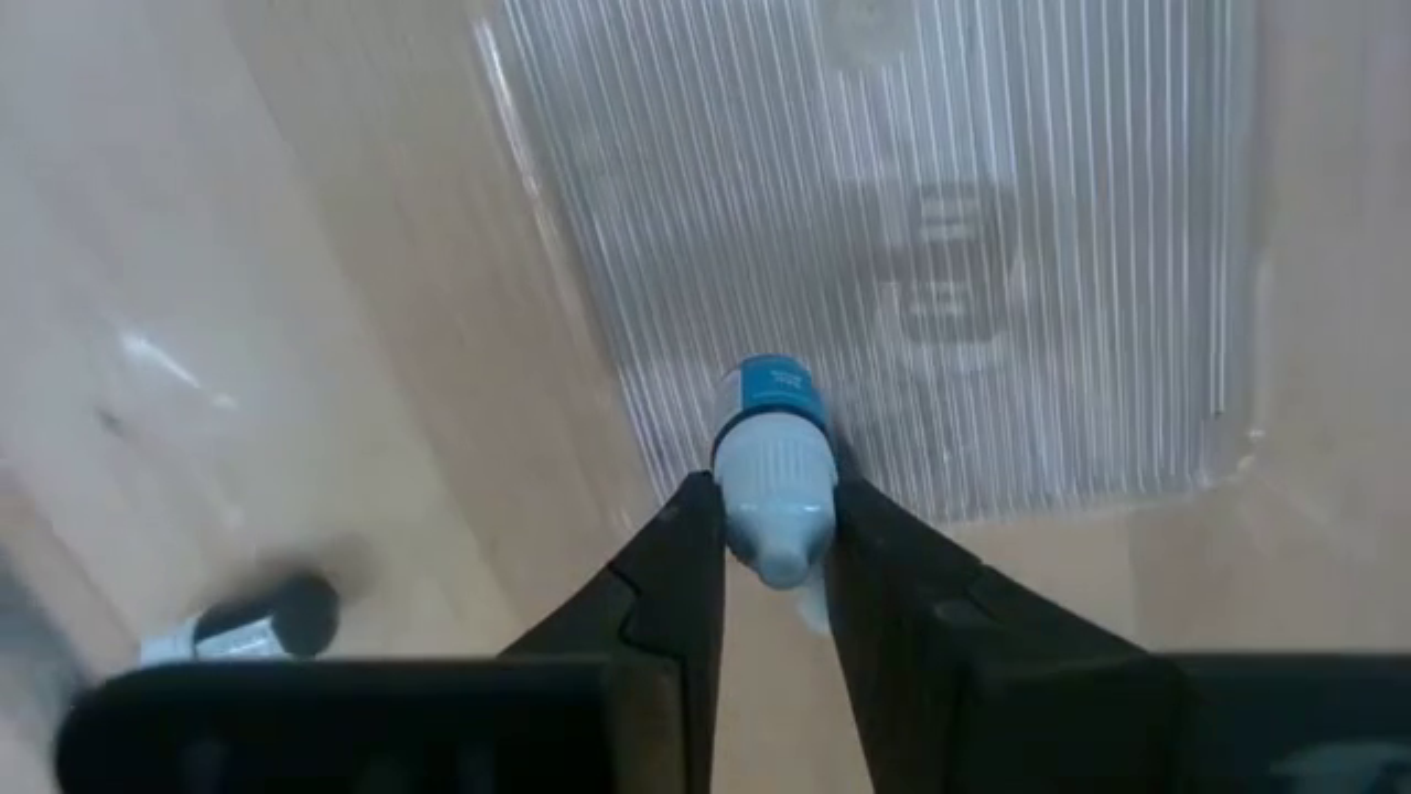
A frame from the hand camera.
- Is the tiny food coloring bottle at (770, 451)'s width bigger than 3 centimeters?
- no
